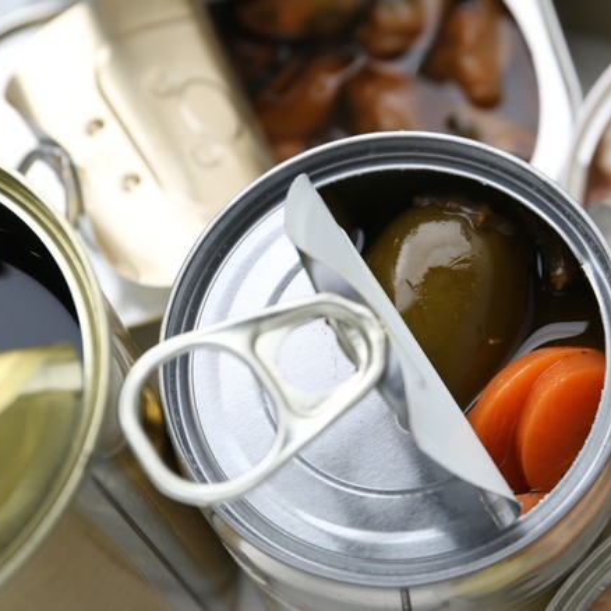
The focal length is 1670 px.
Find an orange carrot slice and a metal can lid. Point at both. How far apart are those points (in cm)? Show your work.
Orange carrot slice: at (509, 408), depth: about 27.9 cm
Metal can lid: at (366, 447), depth: about 26.7 cm
Offset in the image plane: about 2.4 cm
Depth offset = 27.9 - 26.7 = 1.2 cm
Distance = sqrt(offset in the image plane^2 + depth offset^2) = sqrt(2.4^2 + 1.2^2) = 2.7 cm
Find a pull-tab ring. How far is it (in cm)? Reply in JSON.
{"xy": [268, 374], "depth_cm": 22.9}
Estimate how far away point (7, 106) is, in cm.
36.9
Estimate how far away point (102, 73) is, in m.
0.364
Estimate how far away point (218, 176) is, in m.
0.360
